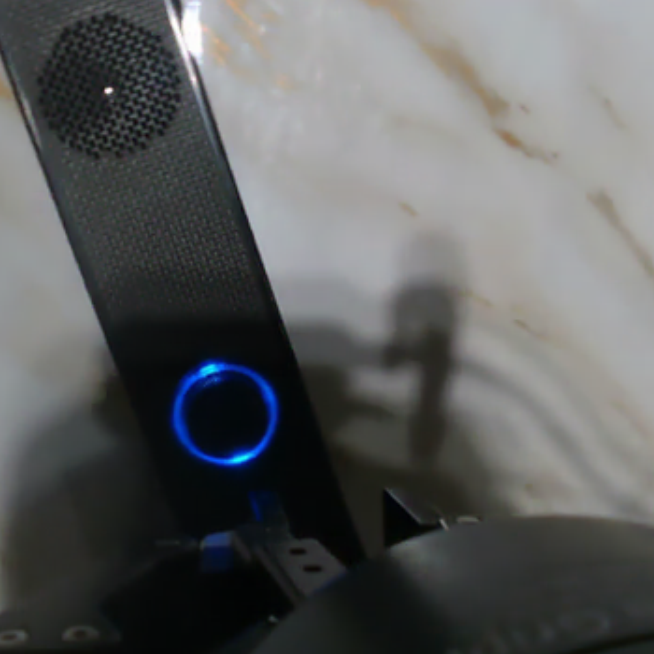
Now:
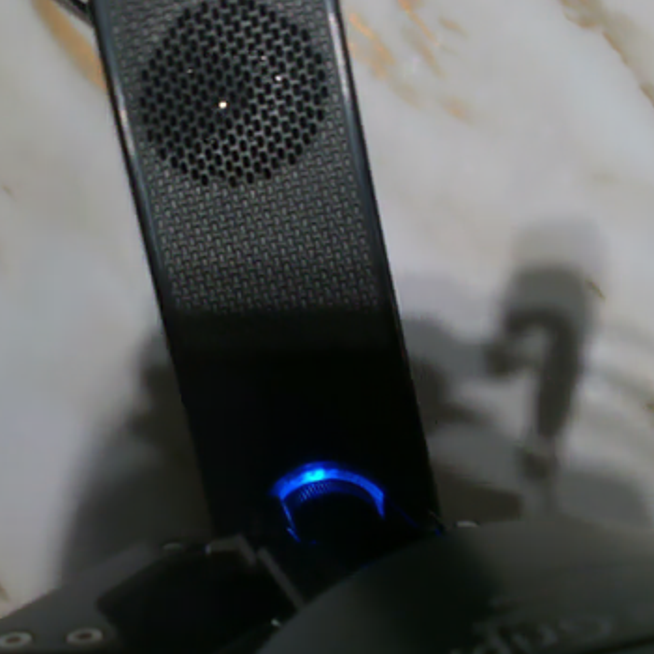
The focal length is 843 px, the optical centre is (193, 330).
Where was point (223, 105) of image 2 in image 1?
[103, 97]
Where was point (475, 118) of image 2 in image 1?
[302, 88]
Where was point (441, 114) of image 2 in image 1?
[277, 88]
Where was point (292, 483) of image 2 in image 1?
[194, 376]
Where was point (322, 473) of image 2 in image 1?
[215, 366]
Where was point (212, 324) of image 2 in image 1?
[117, 265]
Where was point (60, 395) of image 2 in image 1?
[7, 349]
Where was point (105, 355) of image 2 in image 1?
[39, 312]
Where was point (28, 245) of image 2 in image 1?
out of view
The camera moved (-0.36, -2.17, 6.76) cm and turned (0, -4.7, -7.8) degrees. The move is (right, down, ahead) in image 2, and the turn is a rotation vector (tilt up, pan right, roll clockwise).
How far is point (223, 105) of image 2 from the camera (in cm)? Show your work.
Match in image 1: (103, 97)
Lens distortion: small
Corrected for the turn = (103, 97) rotated by (0, 4.7, 7.8) degrees = (205, 93)
Disparity in x = 205 - 223 = -18 px
Pixels from centre = 205 - 193 = 12 px
Depth = (focal length × move right - pixels from centre × move ahead) / disparity = (843 × (-0.36) - 12 × 6.76) / (-18) = (-303.48 - 81.12) / (-18) = -384.6 / (-18) = 21.4 cm
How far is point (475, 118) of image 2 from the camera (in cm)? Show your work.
Match in image 1: (302, 88)
Lens distortion: small
Corrected for the turn = (302, 88) rotated by (0, 4.7, 7.8) degrees = (406, 106)
Disparity in x = 406 - 475 = -69 px
Pixels from centre = 406 - 193 = 213 px
Depth = (focal length × move right - pixels from centre × move ahead) / disparity = (843 × (-0.36) - 213 × 6.76) / (-69) = (-303.48 - 1439.88) / (-69) = -1743.36 / (-69) = 25.3 cm
